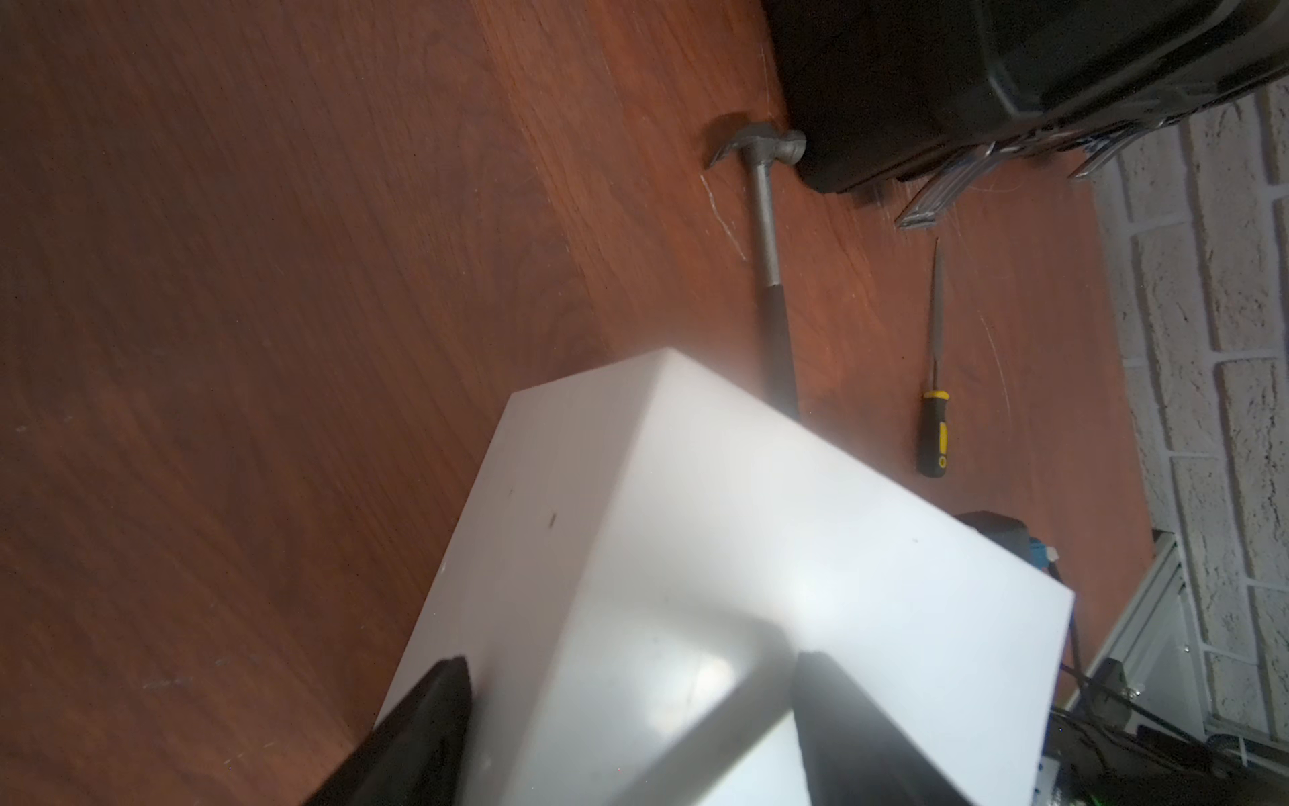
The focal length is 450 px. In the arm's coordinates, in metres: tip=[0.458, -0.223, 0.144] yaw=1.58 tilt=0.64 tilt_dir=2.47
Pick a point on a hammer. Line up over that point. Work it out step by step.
Hammer: at (767, 231)
Going straight down, the gripper lands at: (636, 665)
Error right in the image ≈ 0.142 m
Error up in the image ≈ 0.153 m
Image right, in the arm's axes = (cos(yaw), sin(yaw)) = (cos(1.58), sin(1.58)) = (-0.009, 1.000)
Image up, in the arm's axes = (-sin(yaw), cos(yaw)) = (-1.000, -0.009)
Move = error right * image right + error up * image up = 0.142 * (-0.009, 1.000) + 0.153 * (-1.000, -0.009) = (-0.154, 0.141) m
Target = tip + move = (0.458, -0.223) + (-0.154, 0.141) = (0.304, -0.082) m
Distance to move = sqrt((-0.154)^2 + 0.141^2) = 0.209 m
Already lined up (within 0.02 m)? 0.209 >= 0.02, so no
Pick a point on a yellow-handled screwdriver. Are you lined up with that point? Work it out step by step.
Yellow-handled screwdriver: at (934, 418)
Going straight down, the gripper lands at: (636, 665)
Error right in the image ≈ 0.301 m
Error up in the image ≈ 0.048 m
Image right, in the arm's axes = (cos(yaw), sin(yaw)) = (cos(1.58), sin(1.58)) = (-0.009, 1.000)
Image up, in the arm's axes = (-sin(yaw), cos(yaw)) = (-1.000, -0.009)
Move = error right * image right + error up * image up = 0.301 * (-0.009, 1.000) + 0.048 * (-1.000, -0.009) = (-0.051, 0.301) m
Target = tip + move = (0.458, -0.223) + (-0.051, 0.301) = (0.407, 0.078) m
Distance to move = sqrt((-0.051)^2 + 0.301^2) = 0.305 m
Lined up (within 0.02 m)? 0.305 >= 0.02, so no
